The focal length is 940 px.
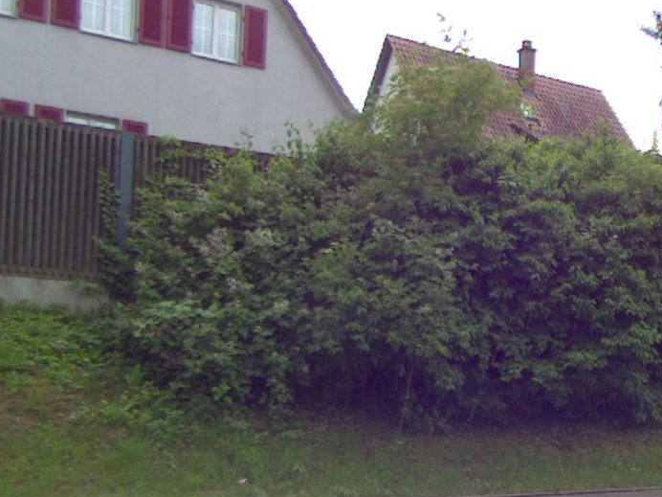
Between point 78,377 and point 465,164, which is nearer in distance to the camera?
point 78,377

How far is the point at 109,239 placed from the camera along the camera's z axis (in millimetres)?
13295

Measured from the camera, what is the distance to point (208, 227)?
485 inches

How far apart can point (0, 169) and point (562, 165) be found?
7.39 m

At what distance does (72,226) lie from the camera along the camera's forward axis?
13271 mm

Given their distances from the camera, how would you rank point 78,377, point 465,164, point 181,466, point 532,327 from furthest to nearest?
point 465,164 → point 532,327 → point 78,377 → point 181,466

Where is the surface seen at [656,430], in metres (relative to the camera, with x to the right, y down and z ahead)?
(4.66, 2.48, 12.84)

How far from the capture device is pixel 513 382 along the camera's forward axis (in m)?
12.3

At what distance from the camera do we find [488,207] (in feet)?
40.8

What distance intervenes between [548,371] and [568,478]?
137 cm

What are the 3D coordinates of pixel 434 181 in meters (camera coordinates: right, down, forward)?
(1.33, -0.81, 12.00)

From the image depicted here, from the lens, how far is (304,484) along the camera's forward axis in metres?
9.95

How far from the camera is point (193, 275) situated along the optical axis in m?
12.3

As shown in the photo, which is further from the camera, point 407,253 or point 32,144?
point 32,144

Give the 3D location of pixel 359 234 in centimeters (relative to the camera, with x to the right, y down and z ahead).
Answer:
(40, -18, 1228)

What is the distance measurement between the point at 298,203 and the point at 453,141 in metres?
2.19

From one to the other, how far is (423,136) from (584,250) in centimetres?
255

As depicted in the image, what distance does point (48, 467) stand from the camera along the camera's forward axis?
968 centimetres

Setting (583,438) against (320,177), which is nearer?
(583,438)

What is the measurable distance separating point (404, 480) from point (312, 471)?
101 cm

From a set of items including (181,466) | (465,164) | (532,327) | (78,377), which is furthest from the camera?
(465,164)

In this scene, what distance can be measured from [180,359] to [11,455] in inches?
80.2

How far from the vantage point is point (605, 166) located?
13.2m
